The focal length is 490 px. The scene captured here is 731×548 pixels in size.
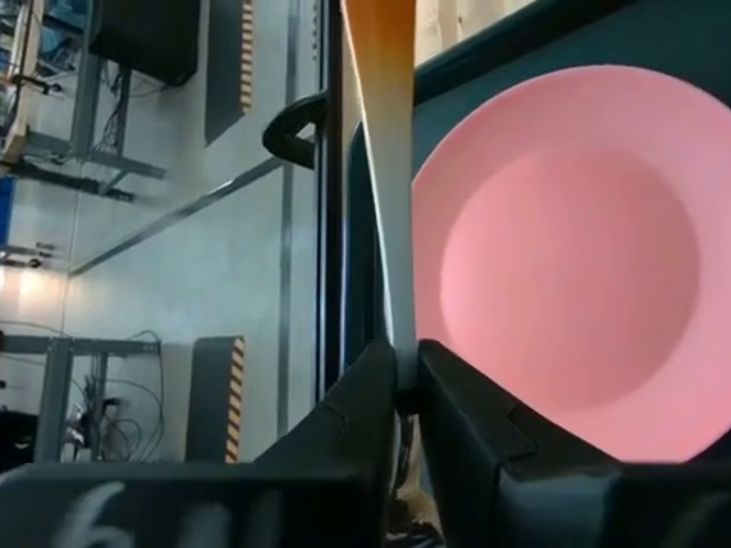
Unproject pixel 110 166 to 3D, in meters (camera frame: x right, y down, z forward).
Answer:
(-1.746, -0.734, 3.357)

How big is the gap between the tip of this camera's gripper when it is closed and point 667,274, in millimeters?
217

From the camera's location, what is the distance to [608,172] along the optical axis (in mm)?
295

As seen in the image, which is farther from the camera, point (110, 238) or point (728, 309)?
point (110, 238)

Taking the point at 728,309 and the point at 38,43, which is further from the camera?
the point at 38,43

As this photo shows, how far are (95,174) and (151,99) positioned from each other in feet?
2.288

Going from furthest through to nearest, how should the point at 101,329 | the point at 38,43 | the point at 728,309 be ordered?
the point at 101,329 → the point at 38,43 → the point at 728,309

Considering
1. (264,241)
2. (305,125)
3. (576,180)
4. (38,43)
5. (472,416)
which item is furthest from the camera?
(38,43)

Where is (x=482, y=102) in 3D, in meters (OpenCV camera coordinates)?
(0.089, -0.131, 0.376)

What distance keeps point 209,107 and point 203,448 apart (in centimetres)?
194.7

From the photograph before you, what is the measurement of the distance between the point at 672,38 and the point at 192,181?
297.9 centimetres

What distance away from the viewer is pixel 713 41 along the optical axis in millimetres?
268

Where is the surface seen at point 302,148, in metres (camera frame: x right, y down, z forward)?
(-0.069, -0.137, 0.541)

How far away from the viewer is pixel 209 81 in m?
3.012

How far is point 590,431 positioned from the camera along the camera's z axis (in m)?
0.275

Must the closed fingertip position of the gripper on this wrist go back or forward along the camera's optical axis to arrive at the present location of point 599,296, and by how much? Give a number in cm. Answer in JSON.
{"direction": "forward", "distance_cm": 17.9}

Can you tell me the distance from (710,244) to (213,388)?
8.088 feet

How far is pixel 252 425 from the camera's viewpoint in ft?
7.127

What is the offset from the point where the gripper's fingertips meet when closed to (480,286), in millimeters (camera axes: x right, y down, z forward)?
(72, -11, 240)

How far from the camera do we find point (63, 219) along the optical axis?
4216mm

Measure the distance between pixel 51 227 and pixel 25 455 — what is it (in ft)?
7.095

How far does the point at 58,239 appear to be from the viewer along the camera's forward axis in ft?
13.720

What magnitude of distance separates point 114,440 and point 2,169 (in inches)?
77.23

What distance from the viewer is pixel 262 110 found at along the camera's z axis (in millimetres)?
2478

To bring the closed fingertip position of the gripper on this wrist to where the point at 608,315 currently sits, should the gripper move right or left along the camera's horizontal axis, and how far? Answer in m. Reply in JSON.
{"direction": "right", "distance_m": 0.130}

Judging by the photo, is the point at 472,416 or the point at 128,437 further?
the point at 128,437

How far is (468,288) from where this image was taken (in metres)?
0.357
